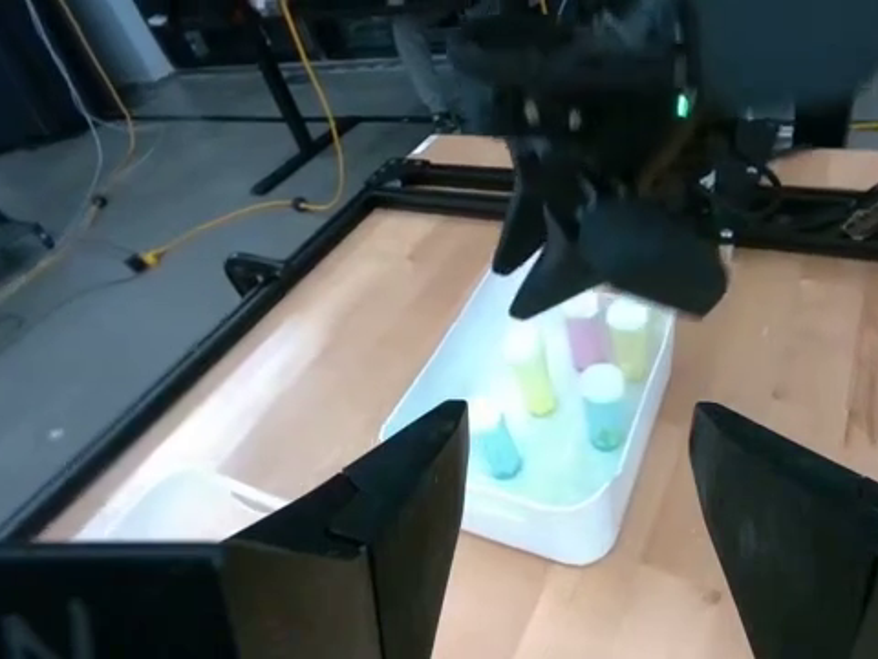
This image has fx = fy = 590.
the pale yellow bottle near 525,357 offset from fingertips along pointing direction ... 28.4 cm
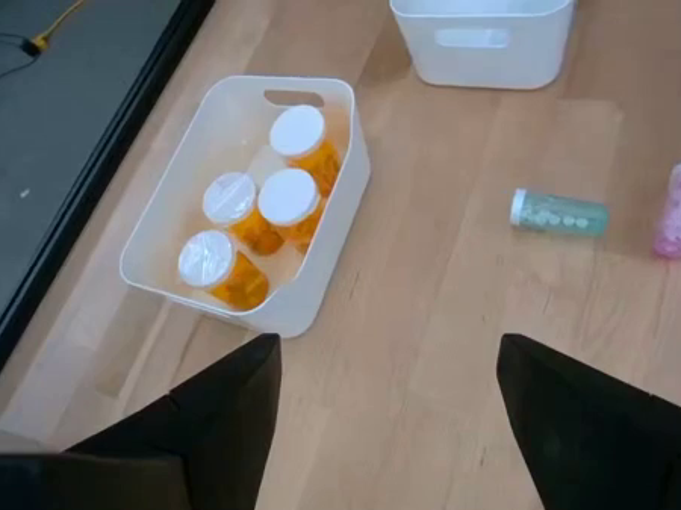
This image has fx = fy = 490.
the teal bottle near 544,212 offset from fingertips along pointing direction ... 25.4 cm
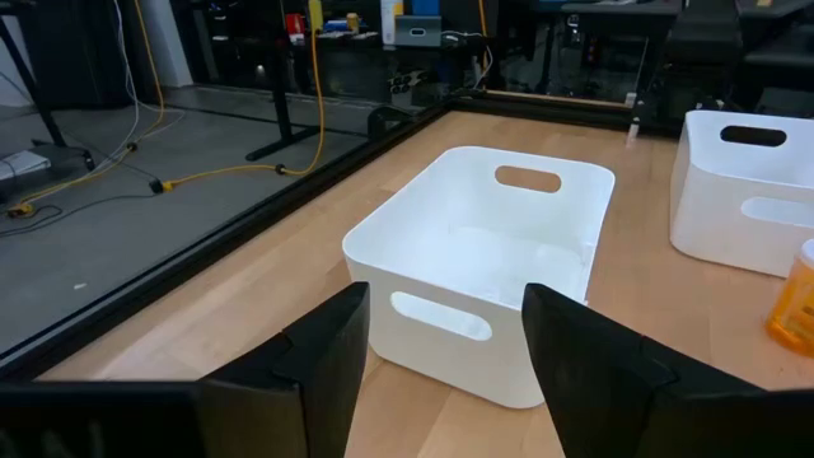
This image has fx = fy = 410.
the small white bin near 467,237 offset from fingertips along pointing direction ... 26.9 cm
